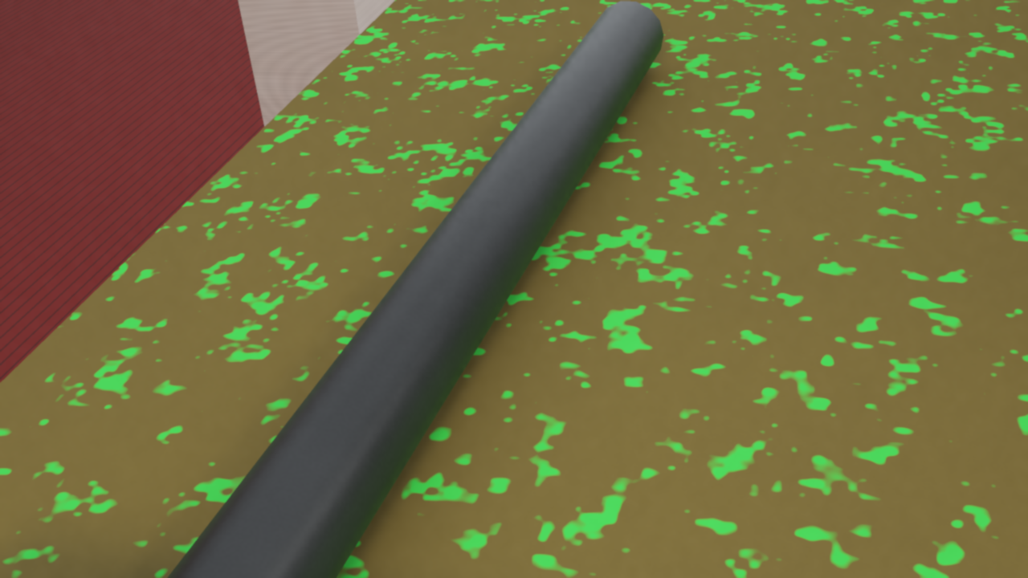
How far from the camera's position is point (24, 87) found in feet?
9.913

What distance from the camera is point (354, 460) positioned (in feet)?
0.746

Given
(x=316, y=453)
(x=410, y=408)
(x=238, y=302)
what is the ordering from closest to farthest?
(x=316, y=453) < (x=410, y=408) < (x=238, y=302)

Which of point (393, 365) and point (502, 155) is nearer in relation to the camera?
point (393, 365)

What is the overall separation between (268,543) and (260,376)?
0.296ft

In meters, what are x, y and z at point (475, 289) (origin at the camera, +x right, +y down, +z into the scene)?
(-0.009, 0.000, 0.278)

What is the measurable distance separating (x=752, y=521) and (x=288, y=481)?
3.51 inches

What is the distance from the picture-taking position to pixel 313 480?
0.219 meters

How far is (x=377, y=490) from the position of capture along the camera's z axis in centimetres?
23.1

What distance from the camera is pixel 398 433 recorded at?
0.788 feet

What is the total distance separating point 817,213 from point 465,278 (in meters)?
0.114

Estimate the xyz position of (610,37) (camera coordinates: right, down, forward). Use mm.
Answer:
(32, -83, 397)

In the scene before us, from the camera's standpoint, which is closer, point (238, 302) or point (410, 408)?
point (410, 408)

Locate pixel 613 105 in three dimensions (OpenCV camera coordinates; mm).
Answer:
(31, -57, 373)

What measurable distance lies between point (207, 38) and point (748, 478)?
317.5 cm

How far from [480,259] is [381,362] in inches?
1.87

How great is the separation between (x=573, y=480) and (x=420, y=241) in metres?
0.114

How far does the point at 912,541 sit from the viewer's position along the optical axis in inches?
8.92

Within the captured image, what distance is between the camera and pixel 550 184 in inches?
12.72

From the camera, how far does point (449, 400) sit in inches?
10.90

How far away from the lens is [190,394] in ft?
0.943

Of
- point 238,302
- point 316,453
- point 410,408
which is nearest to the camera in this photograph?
point 316,453
